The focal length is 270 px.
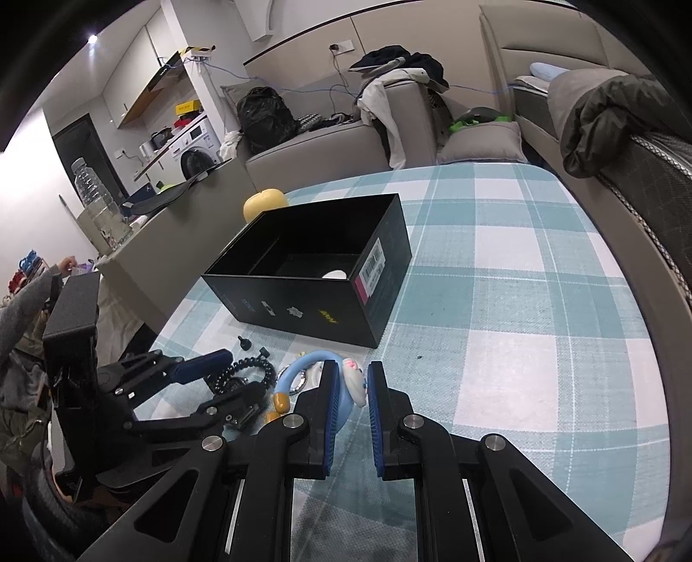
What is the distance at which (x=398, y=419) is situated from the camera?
7.9cm

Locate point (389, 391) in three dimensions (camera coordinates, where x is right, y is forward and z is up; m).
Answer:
(0.013, 0.095, -0.035)

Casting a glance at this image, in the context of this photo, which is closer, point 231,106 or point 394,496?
point 394,496

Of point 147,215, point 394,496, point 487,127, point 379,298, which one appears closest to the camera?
point 394,496

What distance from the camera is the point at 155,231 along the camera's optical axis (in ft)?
1.210

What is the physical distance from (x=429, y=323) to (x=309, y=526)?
0.175m

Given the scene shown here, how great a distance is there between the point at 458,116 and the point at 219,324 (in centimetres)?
190.7

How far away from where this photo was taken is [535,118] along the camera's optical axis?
837mm

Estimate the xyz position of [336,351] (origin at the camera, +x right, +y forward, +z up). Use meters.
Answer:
(-0.014, 0.216, -0.042)

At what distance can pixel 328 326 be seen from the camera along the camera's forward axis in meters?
0.211

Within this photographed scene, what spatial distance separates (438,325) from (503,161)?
4.175ft

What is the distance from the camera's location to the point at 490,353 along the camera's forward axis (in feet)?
0.559

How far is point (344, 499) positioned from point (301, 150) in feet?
5.056

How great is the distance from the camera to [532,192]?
0.295m

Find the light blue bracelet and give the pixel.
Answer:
[346, 402]

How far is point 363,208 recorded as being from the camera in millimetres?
251

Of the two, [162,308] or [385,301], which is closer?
[385,301]

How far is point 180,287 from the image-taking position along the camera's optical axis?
16.78 inches
